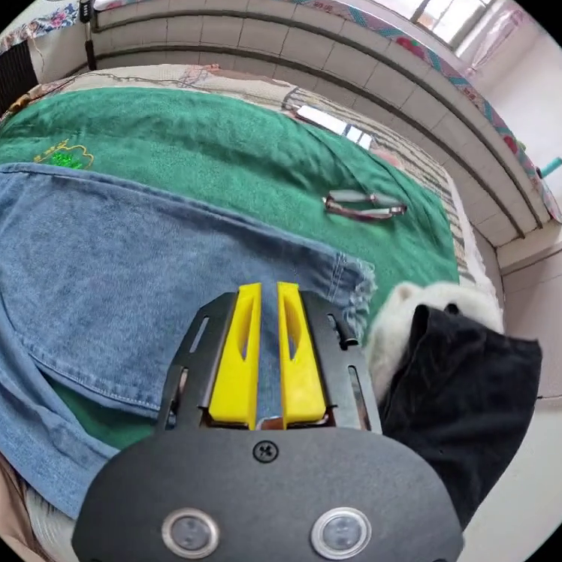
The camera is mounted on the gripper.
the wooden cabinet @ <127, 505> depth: No wooden cabinet visible
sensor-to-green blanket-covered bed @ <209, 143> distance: 0.293 m
